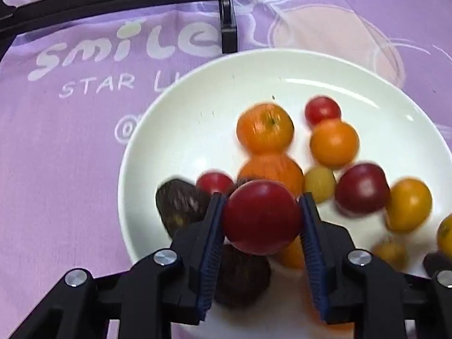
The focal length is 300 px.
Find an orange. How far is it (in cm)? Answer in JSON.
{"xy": [264, 127], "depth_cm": 21.4}
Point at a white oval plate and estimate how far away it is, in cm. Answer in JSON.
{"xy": [186, 134], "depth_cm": 23.4}
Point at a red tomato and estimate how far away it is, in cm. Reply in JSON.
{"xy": [261, 215], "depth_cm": 10.5}
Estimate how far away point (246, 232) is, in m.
0.11
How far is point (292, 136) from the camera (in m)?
0.22
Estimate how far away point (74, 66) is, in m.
0.28
